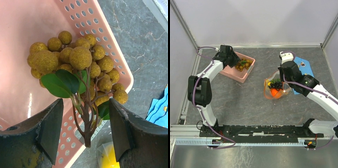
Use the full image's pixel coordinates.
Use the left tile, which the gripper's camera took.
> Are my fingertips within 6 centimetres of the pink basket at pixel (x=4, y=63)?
No.
